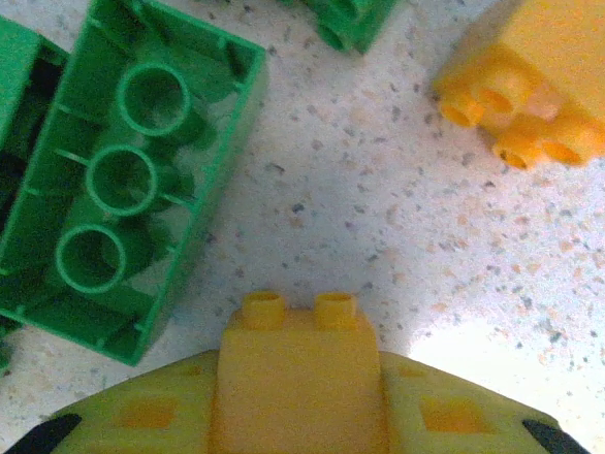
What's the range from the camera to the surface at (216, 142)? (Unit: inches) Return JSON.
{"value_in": 3.7}
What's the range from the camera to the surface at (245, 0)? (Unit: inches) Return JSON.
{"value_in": 3.6}
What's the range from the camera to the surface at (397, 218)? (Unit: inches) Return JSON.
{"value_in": 3.8}
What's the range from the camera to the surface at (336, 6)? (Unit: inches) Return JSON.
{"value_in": 2.9}
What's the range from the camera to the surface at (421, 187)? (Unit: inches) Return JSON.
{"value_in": 3.8}
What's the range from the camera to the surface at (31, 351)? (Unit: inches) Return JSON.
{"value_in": 3.8}
